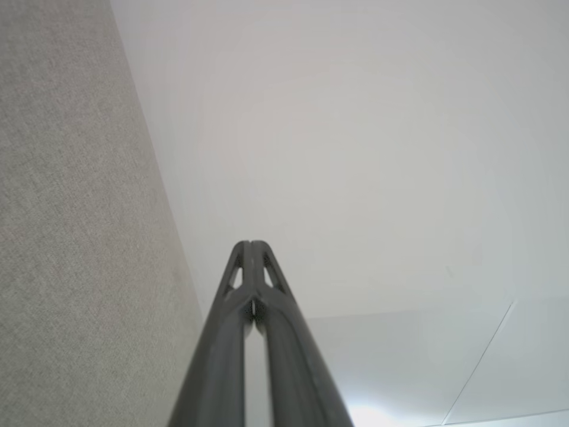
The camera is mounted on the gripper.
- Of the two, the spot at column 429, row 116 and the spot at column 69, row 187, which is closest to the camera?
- The spot at column 69, row 187.
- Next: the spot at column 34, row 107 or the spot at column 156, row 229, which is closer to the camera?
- The spot at column 34, row 107.
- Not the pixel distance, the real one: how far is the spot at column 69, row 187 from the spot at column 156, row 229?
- About 16.3 cm.
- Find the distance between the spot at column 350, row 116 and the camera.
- About 51.8 cm.
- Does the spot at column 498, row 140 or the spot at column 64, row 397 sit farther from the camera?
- The spot at column 498, row 140.
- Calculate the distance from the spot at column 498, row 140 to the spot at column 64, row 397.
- About 65.4 cm.
